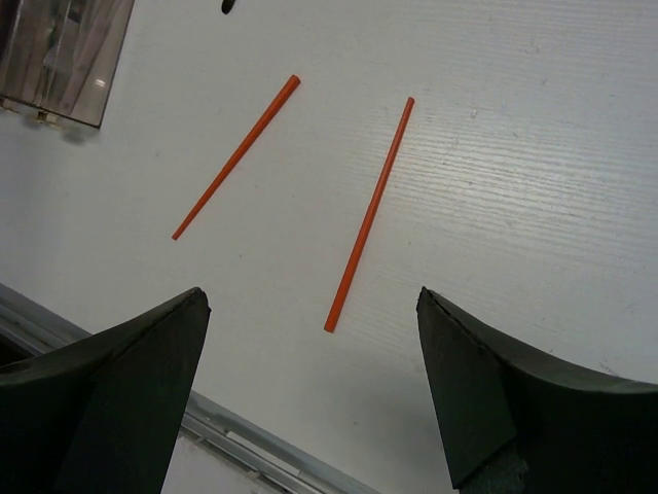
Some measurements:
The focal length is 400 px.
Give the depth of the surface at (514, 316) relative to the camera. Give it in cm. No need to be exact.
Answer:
27 cm
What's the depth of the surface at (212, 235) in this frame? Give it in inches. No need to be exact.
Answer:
15 in
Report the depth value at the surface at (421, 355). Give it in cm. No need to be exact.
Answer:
29 cm
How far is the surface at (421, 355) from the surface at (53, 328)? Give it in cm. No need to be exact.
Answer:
42 cm
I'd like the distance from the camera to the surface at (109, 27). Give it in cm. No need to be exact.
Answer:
44 cm
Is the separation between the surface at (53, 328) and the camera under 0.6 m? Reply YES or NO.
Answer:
YES
